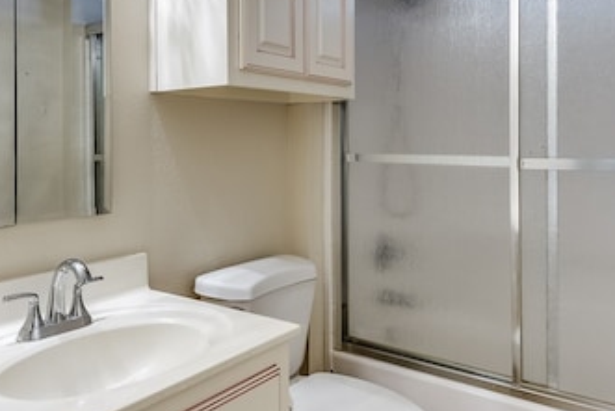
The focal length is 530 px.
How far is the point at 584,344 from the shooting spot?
1.75 metres

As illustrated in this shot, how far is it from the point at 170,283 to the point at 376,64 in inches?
44.4

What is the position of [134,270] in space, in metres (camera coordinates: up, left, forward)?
(-0.17, 0.47, 1.44)

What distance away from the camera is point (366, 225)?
2135 mm

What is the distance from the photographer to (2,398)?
86cm

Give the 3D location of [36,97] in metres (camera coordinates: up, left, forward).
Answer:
(0.25, 0.64, 1.20)

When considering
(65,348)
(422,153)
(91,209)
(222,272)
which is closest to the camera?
(65,348)

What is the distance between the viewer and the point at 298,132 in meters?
2.07

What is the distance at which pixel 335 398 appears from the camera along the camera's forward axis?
1739 mm

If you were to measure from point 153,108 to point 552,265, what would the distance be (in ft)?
4.39

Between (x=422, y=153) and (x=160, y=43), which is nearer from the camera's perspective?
(x=160, y=43)

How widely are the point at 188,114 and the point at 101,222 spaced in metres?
0.42

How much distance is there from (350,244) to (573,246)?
2.62 ft

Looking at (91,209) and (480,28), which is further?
(480,28)

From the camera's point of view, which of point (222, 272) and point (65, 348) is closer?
point (65, 348)

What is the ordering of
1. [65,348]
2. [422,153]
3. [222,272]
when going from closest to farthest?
[65,348] < [222,272] < [422,153]

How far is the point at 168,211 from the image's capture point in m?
1.57

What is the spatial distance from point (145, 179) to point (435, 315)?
3.81 ft

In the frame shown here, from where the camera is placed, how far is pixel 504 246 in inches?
72.6

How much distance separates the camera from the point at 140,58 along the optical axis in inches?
55.7

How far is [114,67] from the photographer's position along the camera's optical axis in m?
1.36

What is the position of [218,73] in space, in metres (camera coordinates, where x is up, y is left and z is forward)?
(0.34, 0.23, 1.31)

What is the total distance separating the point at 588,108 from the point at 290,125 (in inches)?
40.0
